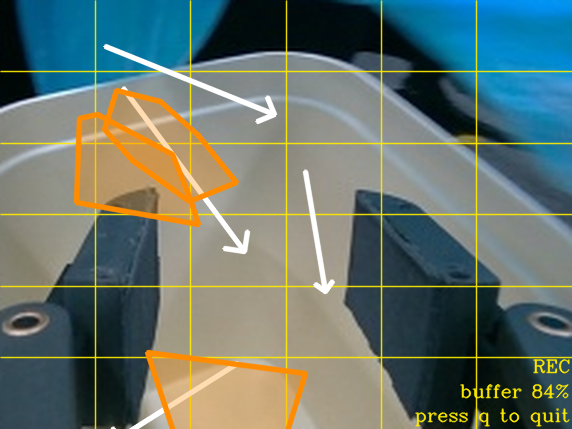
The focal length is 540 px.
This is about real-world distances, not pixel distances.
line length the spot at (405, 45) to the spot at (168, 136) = 1823 mm.
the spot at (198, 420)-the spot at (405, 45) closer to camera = The spot at (198, 420).
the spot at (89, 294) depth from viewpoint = 68 mm.
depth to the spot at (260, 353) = 369 mm.
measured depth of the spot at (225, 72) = 233 mm.
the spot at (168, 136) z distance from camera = 235 mm.
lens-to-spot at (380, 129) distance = 228 mm.
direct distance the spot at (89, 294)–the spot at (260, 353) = 312 mm.
